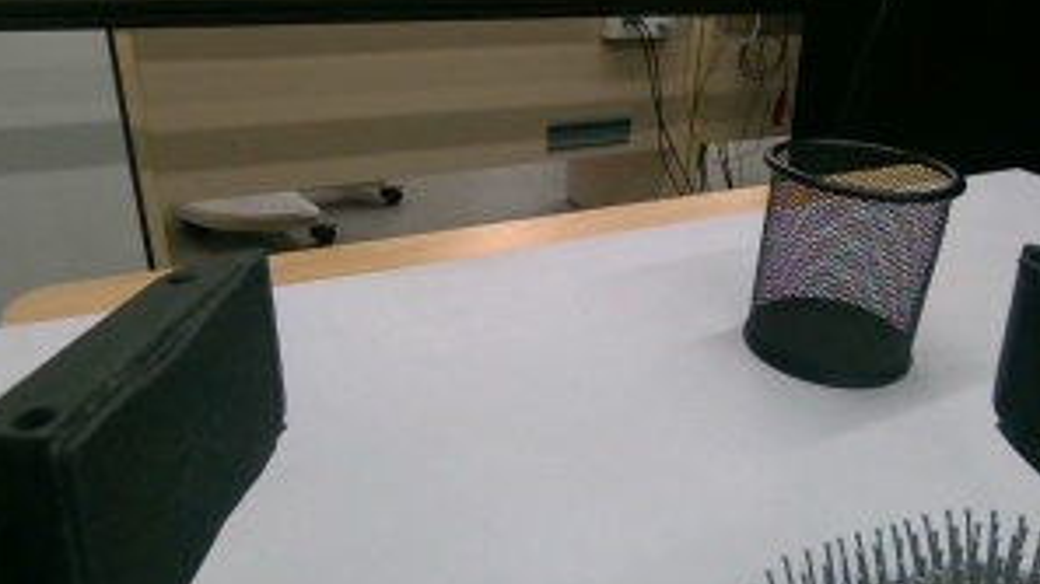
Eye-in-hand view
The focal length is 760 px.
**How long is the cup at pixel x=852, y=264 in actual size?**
My estimate is 5 in.

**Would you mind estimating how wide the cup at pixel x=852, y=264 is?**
The cup at pixel x=852, y=264: about 3 in.

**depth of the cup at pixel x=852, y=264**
The cup at pixel x=852, y=264 sits about 13 in away.

